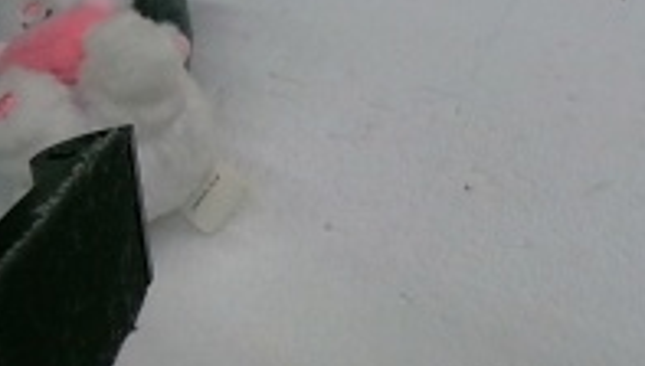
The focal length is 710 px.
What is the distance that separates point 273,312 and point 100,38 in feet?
0.245

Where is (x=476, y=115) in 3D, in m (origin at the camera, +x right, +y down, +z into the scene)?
(0.049, -0.021, 0.224)

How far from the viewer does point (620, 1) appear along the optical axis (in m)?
0.272

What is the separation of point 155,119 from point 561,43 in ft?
0.507

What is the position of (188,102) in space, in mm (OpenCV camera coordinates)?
(-32, -19, 173)

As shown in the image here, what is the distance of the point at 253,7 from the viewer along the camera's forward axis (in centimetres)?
28.1

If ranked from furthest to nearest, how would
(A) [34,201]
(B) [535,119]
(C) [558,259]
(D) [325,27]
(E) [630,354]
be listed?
1. (D) [325,27]
2. (B) [535,119]
3. (C) [558,259]
4. (E) [630,354]
5. (A) [34,201]

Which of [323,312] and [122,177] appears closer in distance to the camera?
[122,177]

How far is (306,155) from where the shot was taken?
214 mm

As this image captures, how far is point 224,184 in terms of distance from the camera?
0.190 meters

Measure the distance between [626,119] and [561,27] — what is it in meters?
0.056

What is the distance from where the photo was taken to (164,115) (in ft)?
0.547

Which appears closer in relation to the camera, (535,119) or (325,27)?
(535,119)

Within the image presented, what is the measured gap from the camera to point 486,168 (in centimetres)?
20.6

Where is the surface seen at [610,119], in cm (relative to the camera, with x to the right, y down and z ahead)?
(9.0, -2.0, 21.9)

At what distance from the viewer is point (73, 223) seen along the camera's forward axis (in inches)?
3.31

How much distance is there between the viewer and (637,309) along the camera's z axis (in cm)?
16.7

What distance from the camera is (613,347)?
0.521ft

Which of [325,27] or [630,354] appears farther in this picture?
[325,27]

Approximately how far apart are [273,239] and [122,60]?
0.060 meters

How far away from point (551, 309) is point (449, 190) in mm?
46

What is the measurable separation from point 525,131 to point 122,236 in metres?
0.151

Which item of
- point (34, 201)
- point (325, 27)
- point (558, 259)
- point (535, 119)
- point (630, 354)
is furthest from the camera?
point (325, 27)
